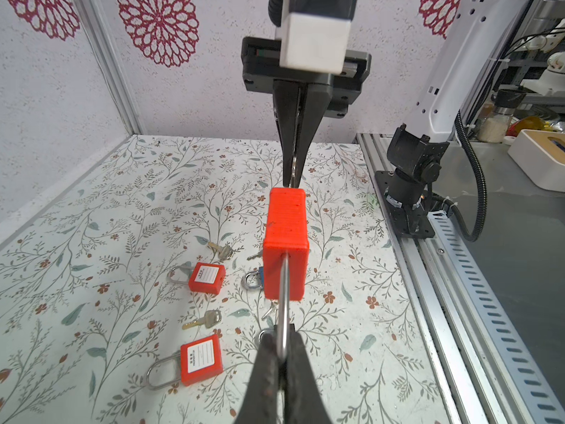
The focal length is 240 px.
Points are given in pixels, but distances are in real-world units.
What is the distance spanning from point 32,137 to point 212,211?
426 millimetres

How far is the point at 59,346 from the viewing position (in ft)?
1.02

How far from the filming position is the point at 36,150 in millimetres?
519

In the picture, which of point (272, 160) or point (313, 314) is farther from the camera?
point (272, 160)

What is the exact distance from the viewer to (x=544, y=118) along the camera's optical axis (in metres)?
0.69

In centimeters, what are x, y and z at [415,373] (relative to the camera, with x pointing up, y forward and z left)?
(-18.4, 29.2, -16.3)

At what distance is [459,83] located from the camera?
1.144 feet

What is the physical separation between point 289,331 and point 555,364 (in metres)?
0.42

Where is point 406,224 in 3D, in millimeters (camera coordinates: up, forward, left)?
(-23, 454, -235)

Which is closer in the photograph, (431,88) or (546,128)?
(431,88)

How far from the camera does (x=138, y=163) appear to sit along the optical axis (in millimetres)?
624

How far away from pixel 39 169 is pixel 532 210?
1.08m

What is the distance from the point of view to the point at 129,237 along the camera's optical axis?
0.44m

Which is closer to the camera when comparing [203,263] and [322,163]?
[203,263]

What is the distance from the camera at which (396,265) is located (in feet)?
1.32

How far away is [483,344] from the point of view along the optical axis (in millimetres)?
313

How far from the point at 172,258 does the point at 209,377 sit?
0.647ft

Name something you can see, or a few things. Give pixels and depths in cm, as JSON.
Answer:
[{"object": "red padlock", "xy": [287, 235], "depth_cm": 10.7}, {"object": "steel shackle", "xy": [283, 300], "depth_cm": 9.3}]
